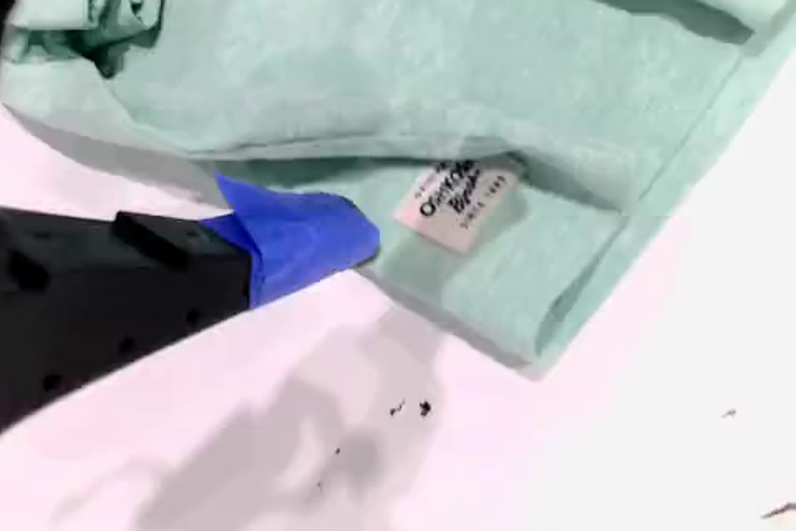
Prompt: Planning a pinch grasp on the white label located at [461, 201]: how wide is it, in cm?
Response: 1.9 centimetres.

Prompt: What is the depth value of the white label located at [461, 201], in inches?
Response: 4.9 inches.

